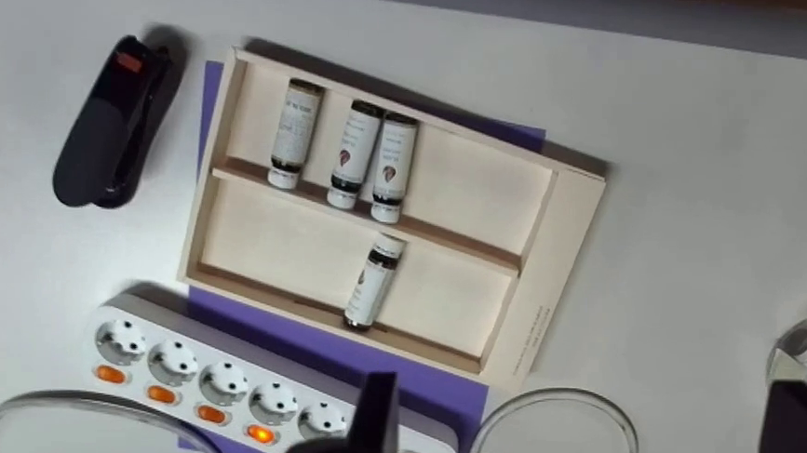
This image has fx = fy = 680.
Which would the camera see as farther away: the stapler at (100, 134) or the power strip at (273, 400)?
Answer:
The power strip.
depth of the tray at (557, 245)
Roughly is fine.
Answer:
52 centimetres.
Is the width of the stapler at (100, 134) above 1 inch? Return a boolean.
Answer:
True
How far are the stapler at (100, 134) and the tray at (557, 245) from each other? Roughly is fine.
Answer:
34 centimetres.
